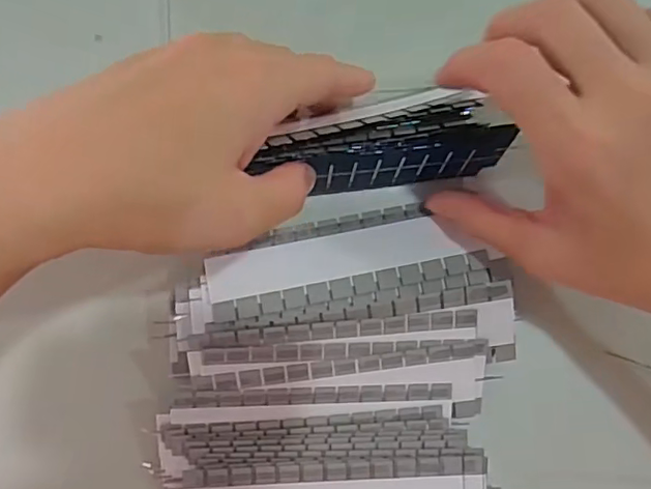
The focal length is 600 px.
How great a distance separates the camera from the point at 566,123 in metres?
0.206

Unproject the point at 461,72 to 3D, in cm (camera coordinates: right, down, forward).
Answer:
(5.1, -6.4, 22.6)

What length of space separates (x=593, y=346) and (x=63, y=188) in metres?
0.242

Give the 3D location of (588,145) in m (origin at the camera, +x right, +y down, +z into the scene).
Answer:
(0.089, -0.033, 0.205)

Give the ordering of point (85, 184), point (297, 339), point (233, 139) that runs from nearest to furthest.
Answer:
point (85, 184) < point (233, 139) < point (297, 339)

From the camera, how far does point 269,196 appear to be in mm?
219

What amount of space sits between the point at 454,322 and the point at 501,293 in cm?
2.4

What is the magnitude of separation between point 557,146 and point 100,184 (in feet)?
0.491

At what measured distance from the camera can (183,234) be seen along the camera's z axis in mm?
192

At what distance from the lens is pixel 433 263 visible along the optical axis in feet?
0.892

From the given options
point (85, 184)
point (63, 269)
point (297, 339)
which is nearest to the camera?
point (85, 184)

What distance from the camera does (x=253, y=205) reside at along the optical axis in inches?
8.24

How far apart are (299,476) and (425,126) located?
6.39 inches

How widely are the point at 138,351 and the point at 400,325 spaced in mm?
124

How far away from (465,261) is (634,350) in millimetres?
98

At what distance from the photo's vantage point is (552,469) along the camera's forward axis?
276 mm

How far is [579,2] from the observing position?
0.219m

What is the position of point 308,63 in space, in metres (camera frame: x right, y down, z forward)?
(-0.006, -0.068, 0.230)

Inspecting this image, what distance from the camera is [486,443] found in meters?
0.271

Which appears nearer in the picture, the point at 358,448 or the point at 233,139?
the point at 233,139

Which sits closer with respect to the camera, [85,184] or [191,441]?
[85,184]

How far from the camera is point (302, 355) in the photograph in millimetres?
261
